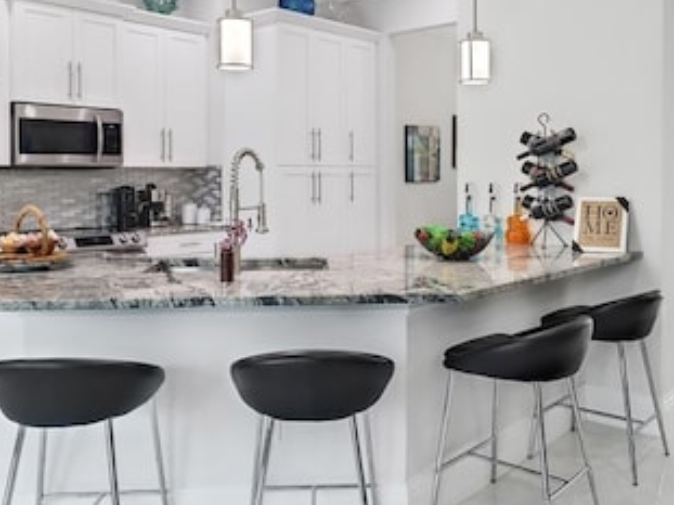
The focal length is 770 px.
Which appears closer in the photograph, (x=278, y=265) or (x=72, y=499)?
(x=72, y=499)

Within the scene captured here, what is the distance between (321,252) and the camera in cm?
598

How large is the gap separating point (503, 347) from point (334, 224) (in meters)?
3.64

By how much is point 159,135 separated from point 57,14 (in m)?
1.08

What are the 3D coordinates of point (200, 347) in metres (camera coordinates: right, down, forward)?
(-0.46, 0.32, 2.66)

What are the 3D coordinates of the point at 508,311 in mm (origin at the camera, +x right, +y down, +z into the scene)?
(732, 246, 3269)

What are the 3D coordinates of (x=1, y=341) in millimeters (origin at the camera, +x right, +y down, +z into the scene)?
(-1163, 304, 2739)

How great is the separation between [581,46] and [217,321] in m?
2.43

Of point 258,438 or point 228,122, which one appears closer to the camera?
point 258,438

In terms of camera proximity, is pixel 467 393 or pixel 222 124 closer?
pixel 467 393

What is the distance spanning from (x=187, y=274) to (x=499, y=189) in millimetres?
2021

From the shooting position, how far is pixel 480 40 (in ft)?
11.9

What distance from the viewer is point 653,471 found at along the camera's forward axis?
130 inches

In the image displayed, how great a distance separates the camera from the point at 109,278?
2829 mm

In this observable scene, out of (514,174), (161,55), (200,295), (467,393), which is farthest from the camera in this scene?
(161,55)

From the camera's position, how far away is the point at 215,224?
5904mm

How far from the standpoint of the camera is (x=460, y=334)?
117 inches

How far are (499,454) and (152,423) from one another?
1.46 m

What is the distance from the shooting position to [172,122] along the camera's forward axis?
5.70 metres

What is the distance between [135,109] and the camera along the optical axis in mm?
5486

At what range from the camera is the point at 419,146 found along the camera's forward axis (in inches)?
286

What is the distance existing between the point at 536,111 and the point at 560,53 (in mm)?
328

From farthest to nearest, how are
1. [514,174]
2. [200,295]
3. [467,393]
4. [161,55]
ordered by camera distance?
[161,55], [514,174], [467,393], [200,295]
